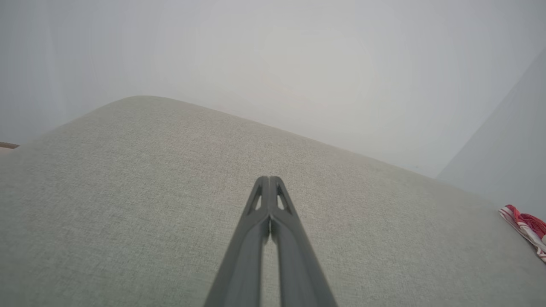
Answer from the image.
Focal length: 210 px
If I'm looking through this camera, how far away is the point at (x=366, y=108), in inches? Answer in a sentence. The point at (x=366, y=108) lies at roughly 25.7 in from the camera.
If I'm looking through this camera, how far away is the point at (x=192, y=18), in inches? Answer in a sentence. The point at (x=192, y=18) lies at roughly 21.2 in from the camera.
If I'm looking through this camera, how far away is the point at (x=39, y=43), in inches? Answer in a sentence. The point at (x=39, y=43) lies at roughly 21.2 in from the camera.
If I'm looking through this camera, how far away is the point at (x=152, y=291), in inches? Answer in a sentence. The point at (x=152, y=291) lies at roughly 6.7 in from the camera.
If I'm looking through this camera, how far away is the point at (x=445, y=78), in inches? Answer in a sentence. The point at (x=445, y=78) lies at roughly 23.5 in from the camera.
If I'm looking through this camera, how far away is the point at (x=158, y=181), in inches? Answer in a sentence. The point at (x=158, y=181) lies at roughly 9.9 in from the camera.
